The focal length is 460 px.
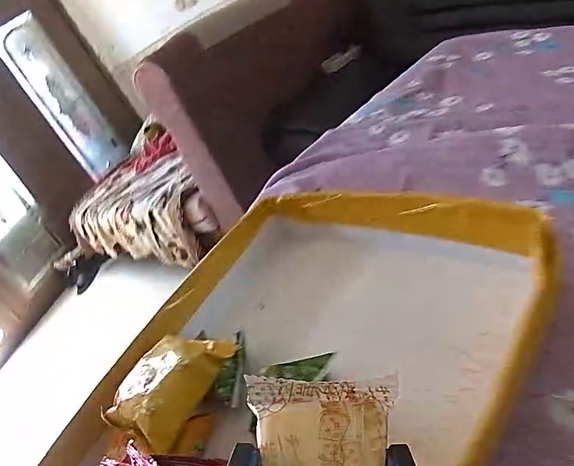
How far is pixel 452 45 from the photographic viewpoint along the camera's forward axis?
2.020 feet

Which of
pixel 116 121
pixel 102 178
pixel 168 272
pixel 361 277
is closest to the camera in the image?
pixel 361 277

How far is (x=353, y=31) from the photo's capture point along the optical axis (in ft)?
5.543

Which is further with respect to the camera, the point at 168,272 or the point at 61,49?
the point at 61,49

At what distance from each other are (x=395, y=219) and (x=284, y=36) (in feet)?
4.554

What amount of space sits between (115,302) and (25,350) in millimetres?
867

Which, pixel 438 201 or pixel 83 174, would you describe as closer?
pixel 438 201

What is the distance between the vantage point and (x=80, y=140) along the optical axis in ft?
9.942

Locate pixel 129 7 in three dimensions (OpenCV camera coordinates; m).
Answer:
(-1.017, -1.525, 2.598)

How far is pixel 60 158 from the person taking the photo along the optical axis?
289.2 cm

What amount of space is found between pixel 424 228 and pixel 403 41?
1.456 meters

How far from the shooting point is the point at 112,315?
85.15 inches

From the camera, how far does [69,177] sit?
9.662 ft

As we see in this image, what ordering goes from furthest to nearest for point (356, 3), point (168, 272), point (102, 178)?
point (102, 178) → point (168, 272) → point (356, 3)

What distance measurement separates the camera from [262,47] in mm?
1447

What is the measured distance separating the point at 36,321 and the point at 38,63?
71.44 inches

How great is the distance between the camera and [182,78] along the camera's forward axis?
1.271 m

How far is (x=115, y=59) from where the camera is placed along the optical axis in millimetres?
3039

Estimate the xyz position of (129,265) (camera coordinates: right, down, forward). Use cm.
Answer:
(-90.1, 15.9, 251.5)

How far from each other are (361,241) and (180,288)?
0.134 metres

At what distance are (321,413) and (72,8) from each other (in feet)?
11.858

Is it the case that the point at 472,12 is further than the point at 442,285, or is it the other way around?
the point at 472,12

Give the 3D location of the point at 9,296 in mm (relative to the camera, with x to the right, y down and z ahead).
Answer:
(-1865, 321, 2636)
